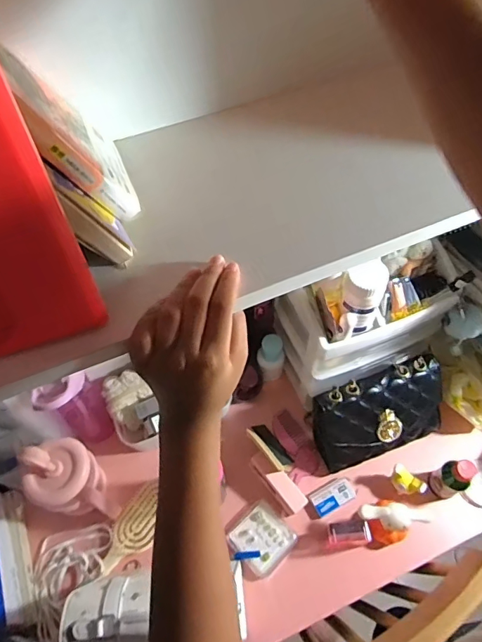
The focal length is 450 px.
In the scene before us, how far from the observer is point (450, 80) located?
259 millimetres

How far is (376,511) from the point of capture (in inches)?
25.12

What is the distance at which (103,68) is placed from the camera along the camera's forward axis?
38.4 cm

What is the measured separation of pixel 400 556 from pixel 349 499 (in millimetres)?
236

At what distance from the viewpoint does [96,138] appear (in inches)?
14.99

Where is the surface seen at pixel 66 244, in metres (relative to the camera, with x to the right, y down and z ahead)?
(-0.102, -0.045, 0.262)

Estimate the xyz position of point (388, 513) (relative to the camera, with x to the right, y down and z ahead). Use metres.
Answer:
(0.208, 0.272, 0.632)

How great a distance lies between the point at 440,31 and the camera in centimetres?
25.1

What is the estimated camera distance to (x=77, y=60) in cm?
37.3

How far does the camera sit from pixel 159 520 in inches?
13.78

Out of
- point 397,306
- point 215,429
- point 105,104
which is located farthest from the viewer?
point 397,306

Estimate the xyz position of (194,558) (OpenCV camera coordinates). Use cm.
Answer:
(-3.5, 17.6, 33.2)

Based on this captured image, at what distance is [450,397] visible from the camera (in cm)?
71.8

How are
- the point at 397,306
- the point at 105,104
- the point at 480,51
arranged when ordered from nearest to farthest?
the point at 480,51 → the point at 105,104 → the point at 397,306

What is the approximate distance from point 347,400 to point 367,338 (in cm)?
10.7

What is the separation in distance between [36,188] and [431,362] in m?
0.633

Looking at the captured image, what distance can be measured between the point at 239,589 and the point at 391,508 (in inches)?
9.77

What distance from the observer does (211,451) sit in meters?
0.354

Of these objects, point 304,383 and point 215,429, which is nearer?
point 215,429

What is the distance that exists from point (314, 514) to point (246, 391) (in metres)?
0.221

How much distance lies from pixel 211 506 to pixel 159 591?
71 millimetres

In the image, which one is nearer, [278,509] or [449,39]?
[449,39]

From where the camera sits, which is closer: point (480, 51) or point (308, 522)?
point (480, 51)
